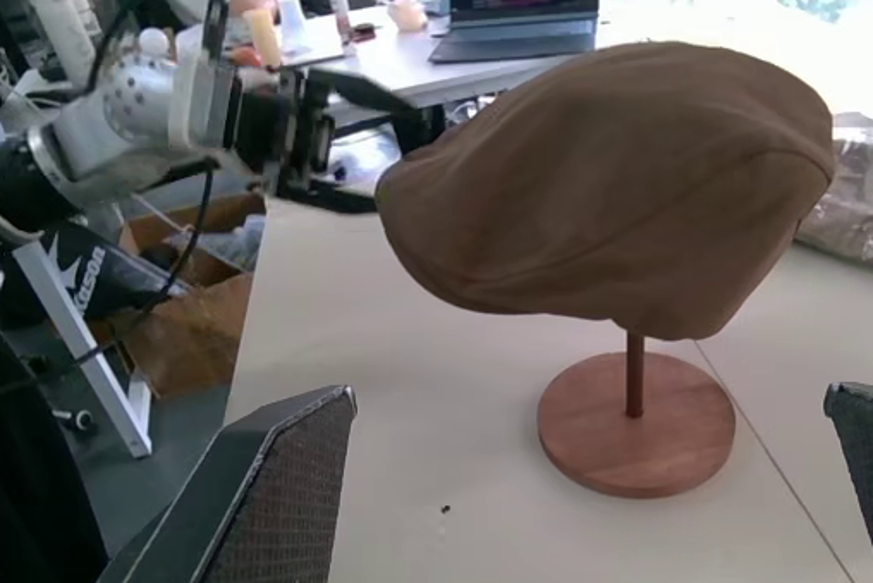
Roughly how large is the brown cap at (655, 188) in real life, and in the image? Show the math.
Actual size ≈ 21.8 cm
Edge pixels: (416, 152), (808, 212)
Size in pixels = √((808 - 416)² + (212 - 152)²) = 397 px
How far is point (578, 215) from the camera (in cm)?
33.3
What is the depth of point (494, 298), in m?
0.373
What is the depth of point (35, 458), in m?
0.862
